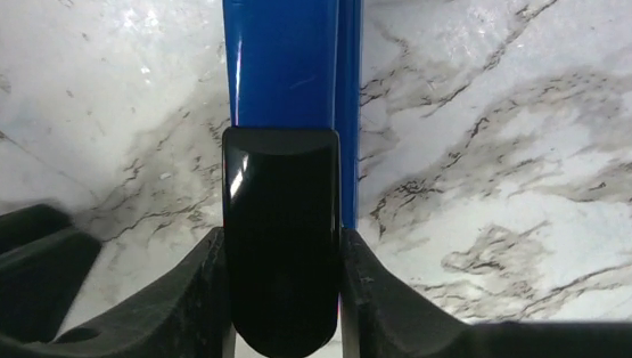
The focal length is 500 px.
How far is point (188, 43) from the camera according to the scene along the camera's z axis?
0.144m

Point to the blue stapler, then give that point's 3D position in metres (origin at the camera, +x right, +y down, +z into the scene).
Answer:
(293, 14), at (-0.005, -0.033, 0.099)

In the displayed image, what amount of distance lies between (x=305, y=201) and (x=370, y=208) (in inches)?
2.38

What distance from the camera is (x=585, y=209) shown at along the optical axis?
158 millimetres

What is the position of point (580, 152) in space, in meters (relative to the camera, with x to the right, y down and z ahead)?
(0.080, -0.008, 0.150)

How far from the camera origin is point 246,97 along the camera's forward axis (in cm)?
10.5

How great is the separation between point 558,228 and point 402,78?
0.074 metres

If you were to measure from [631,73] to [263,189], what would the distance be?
108mm

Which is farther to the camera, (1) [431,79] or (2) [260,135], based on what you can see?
(1) [431,79]

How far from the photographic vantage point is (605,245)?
0.539 feet

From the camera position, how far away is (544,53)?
0.448 ft

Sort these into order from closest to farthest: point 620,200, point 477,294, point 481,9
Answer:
point 481,9 → point 620,200 → point 477,294

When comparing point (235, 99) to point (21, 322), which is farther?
point (21, 322)

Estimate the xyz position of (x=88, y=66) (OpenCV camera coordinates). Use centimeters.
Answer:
(-7.0, -3.5, 15.0)

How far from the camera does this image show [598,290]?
0.568ft

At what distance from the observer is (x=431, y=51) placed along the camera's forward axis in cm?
13.9

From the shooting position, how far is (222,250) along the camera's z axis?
0.120 meters

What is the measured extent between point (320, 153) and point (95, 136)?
0.094 meters
